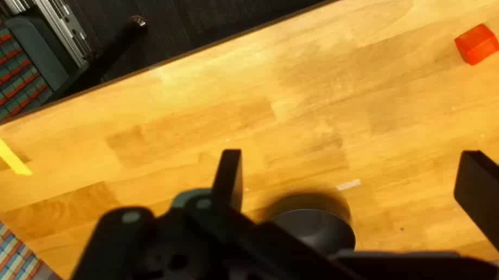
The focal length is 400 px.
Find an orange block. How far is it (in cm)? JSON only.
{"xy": [477, 43], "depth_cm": 53.3}
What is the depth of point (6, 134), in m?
0.620
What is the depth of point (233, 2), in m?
1.305
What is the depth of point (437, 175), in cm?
68.8
